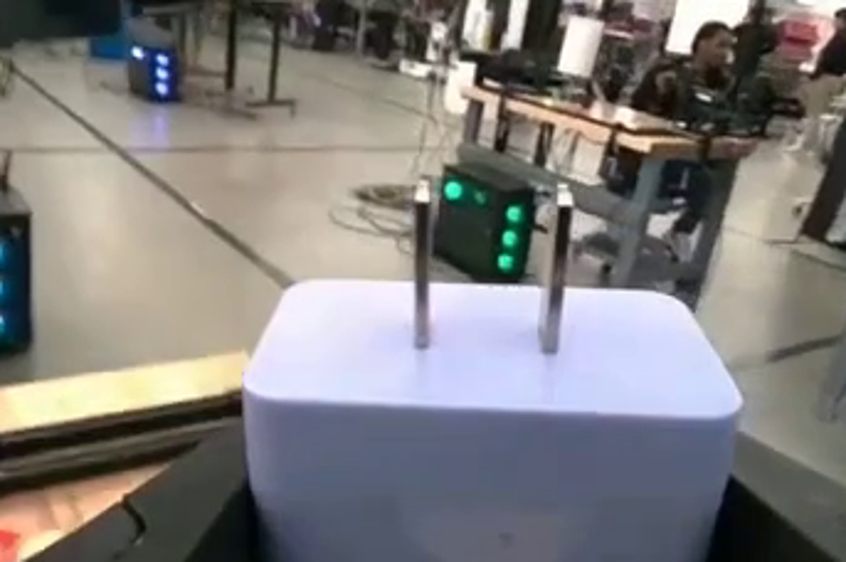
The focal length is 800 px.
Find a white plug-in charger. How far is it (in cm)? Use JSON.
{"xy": [469, 504], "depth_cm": 7.6}
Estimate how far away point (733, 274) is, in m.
4.395
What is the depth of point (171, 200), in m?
4.222
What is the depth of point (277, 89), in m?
6.663
